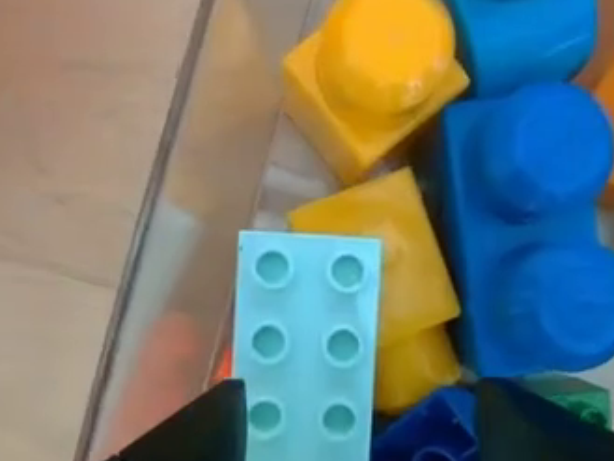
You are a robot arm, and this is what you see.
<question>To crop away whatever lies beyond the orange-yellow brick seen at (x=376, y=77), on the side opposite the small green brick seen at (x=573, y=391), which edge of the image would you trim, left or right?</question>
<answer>left</answer>
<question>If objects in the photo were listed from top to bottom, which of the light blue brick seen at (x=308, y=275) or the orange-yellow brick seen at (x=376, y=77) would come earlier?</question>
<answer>the orange-yellow brick</answer>
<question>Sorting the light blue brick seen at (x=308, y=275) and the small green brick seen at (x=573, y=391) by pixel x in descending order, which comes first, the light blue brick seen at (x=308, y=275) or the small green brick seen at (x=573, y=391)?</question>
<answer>the small green brick</answer>
